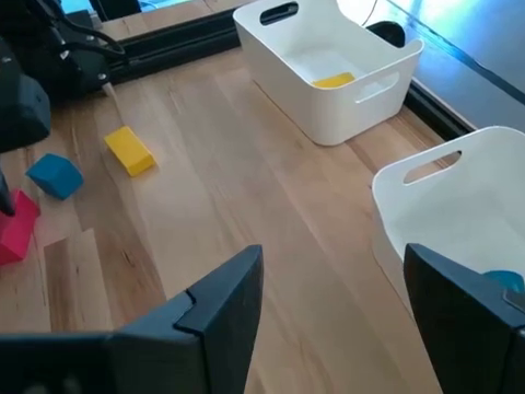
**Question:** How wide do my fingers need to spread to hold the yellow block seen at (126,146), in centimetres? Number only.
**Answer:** 2.9

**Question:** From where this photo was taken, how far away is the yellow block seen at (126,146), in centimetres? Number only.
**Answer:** 38.2

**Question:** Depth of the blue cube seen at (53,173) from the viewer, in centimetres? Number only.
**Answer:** 34.1

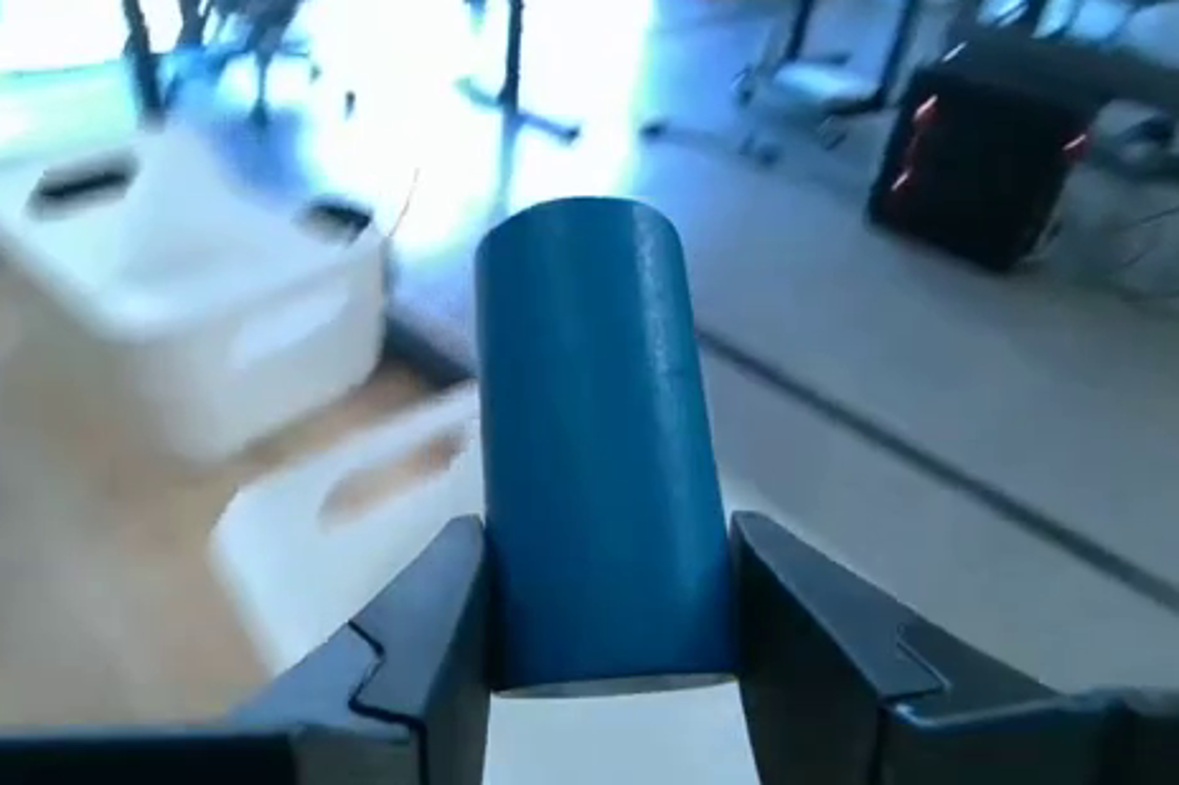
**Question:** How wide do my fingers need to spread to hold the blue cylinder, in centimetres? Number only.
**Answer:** 2.8

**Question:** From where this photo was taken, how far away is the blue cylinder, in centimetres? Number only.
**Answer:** 8.9

